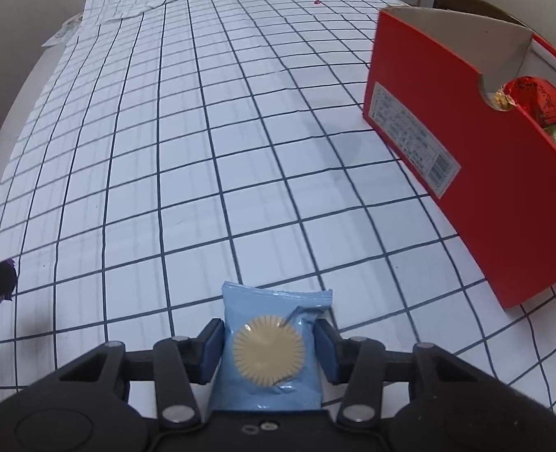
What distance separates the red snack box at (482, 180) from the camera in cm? Around 16.0 cm
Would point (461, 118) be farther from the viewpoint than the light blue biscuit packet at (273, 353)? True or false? True
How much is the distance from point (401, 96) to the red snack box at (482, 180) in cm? Around 8.7 cm
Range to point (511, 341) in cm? Around 15.5 cm
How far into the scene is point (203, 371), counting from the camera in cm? Around 9.5 cm
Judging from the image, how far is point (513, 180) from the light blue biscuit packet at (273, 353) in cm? Around 16.0 cm
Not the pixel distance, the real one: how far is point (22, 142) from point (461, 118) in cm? Around 46.6 cm
